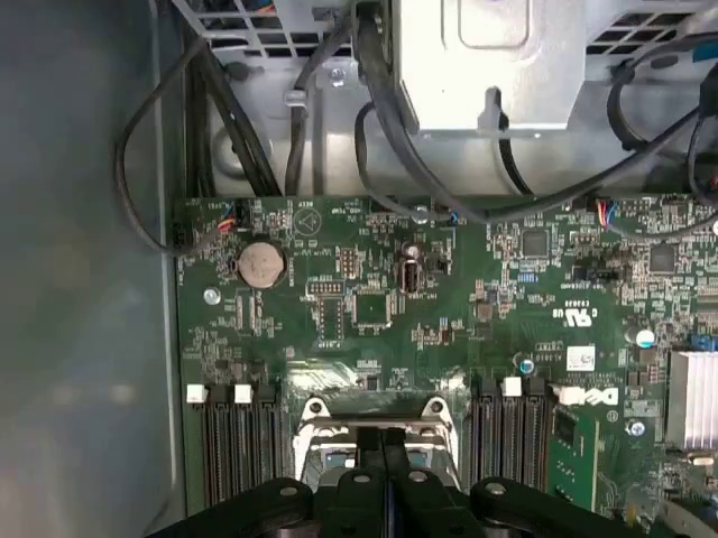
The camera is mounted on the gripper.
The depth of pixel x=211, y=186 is 21 cm.
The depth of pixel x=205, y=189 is 21 cm.
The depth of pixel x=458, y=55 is 11 cm.
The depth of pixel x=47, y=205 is 12 cm.
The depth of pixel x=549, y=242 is 20 cm.
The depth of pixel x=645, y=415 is 21 cm.
